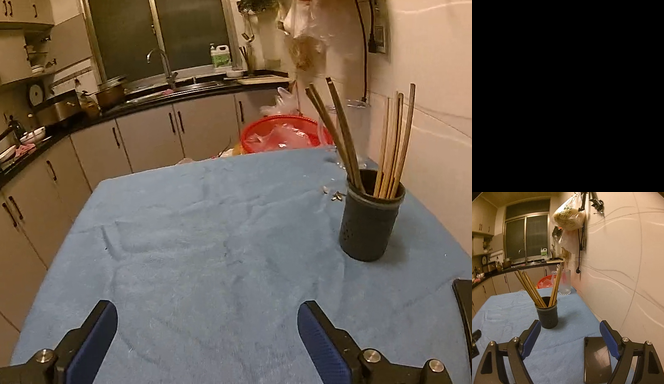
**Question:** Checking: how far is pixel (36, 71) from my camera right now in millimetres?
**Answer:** 1381 mm.

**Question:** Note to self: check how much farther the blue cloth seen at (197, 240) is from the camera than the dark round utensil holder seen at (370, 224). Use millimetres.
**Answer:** 94 mm.

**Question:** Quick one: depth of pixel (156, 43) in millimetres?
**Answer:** 1760 mm.

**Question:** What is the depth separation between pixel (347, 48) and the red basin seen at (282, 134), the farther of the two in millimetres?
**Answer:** 189 mm.

